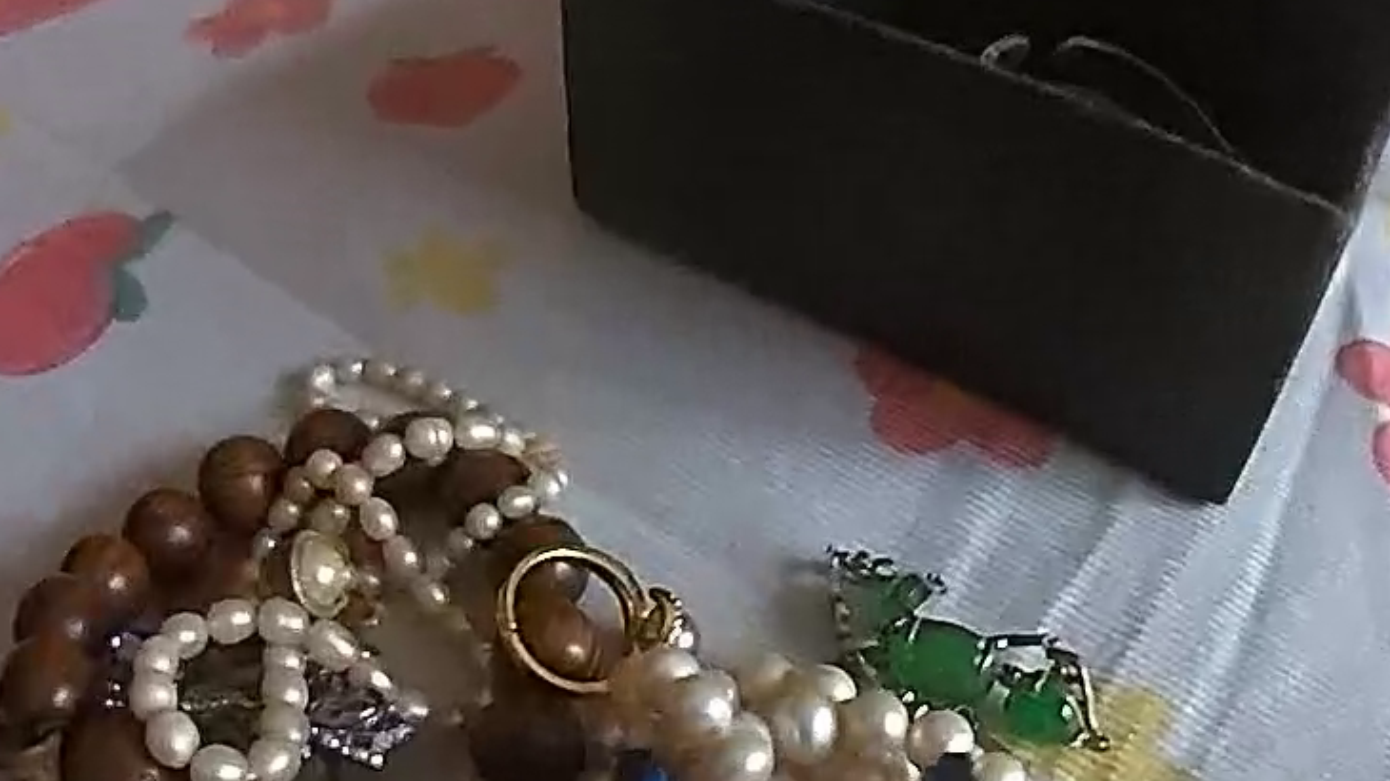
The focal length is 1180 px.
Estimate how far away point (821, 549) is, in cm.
16.5
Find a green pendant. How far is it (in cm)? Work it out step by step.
Location: (1017, 692)
Edge pixels: (833, 596), (1096, 723)
Size in pixels = sqrt((1096 - 833)^2 + (723 - 596)^2) = 292 px
Real size ≈ 3.8 cm
Distance from the camera = focal length * real size / size in pixels = 1180 * 3.8 / 292 = 15.4 cm
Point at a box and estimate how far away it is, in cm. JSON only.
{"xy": [785, 107], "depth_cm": 16.8}
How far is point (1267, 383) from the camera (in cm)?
15.2
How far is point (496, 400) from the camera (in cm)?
18.1
